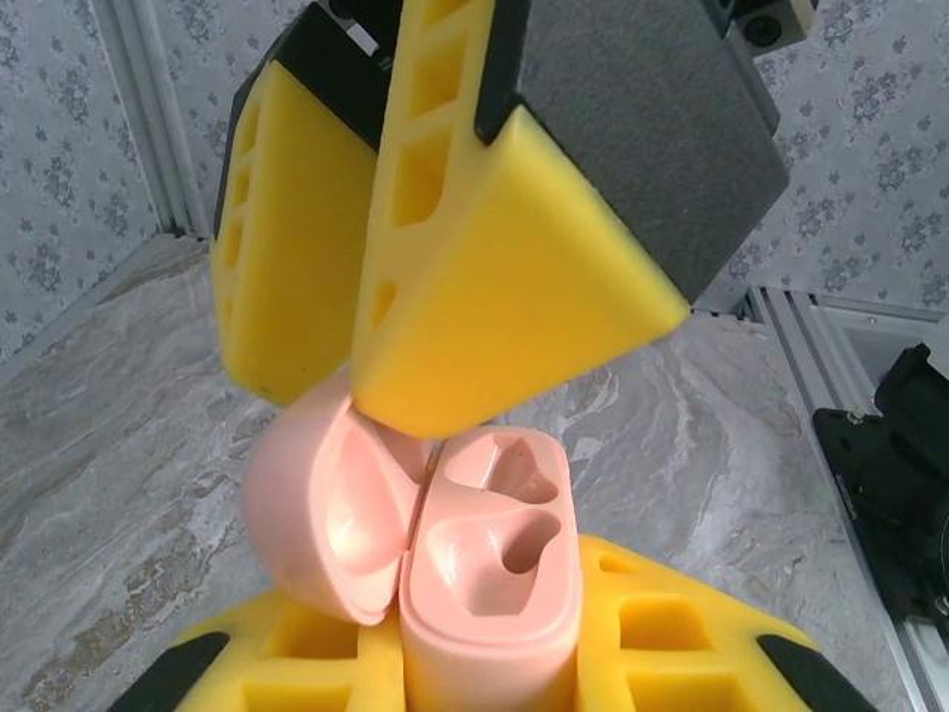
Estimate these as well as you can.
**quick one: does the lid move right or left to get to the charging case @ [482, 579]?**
Right

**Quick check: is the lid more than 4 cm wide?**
No

